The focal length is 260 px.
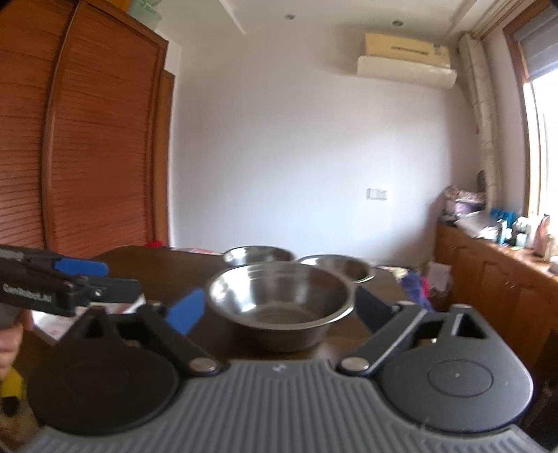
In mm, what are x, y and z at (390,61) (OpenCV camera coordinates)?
(841, -1278, 1535)

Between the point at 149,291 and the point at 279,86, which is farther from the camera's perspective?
the point at 279,86

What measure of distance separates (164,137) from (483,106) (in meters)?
2.654

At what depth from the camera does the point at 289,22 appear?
5.666ft

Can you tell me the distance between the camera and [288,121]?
6.503 feet

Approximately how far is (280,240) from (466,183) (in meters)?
1.713

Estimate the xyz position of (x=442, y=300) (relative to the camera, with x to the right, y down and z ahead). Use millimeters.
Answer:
(1163, 511, 1543)

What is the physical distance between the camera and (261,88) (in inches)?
77.44

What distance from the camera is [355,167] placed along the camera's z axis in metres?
1.950

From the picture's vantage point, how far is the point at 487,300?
1057 mm

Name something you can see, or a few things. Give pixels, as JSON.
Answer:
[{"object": "white floral plates", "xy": [52, 322]}]

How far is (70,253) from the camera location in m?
0.785

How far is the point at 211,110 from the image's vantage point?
6.820 ft

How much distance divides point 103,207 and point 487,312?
2.034 m

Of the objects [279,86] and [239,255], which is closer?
[239,255]

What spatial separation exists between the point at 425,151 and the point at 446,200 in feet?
1.438

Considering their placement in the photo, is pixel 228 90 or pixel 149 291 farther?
pixel 228 90

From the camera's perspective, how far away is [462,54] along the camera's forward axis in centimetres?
135.8
